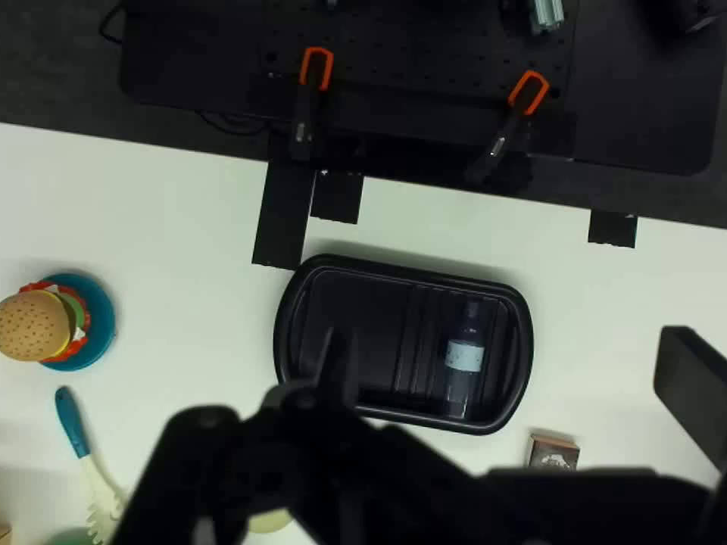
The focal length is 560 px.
From where the camera is, is point 9,384 the more distant one compared to point 276,425? True or false?
=> True
Quick one: depth of point 386,222? A rough figure will do. Spell it out.
=> Five hundred eighty-one millimetres
For point 612,496 and point 461,29, whose distance to the camera is larger?
=> Point 461,29
What distance separates point 276,425 from point 572,135? A rough figure will do. Spell it out.
=> Five hundred thirty-eight millimetres
How far from the camera would you say point 157,296 is? A rough figure will do. Spell it out.
=> Five hundred ninety-eight millimetres
Please determine how far apart point 386,222 and point 157,296 are. A rough figure will do. Spell it out.
=> Two hundred fifty-two millimetres
Estimate the camera's range to point 572,135. A rough figure will do. Spell it out.
=> Five hundred sixty-seven millimetres
